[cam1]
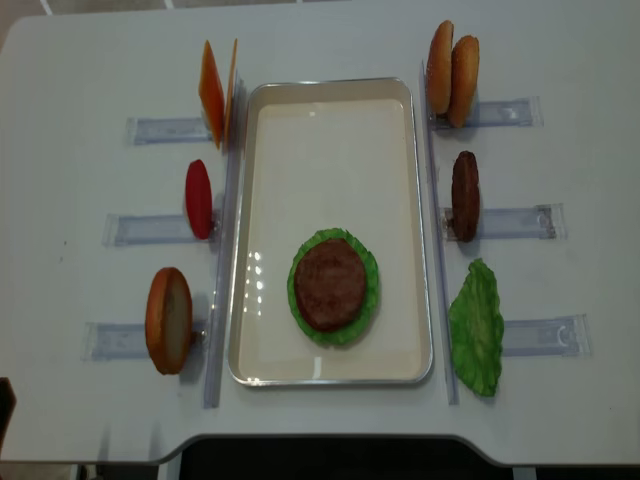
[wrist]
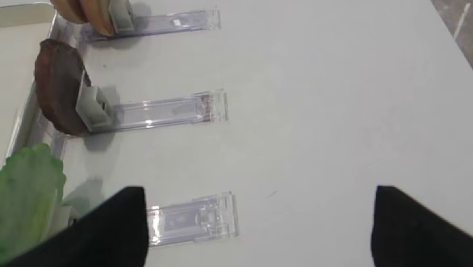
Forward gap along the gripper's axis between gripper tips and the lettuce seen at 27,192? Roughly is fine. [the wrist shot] roughly 0.12 metres
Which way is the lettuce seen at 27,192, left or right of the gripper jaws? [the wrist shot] left
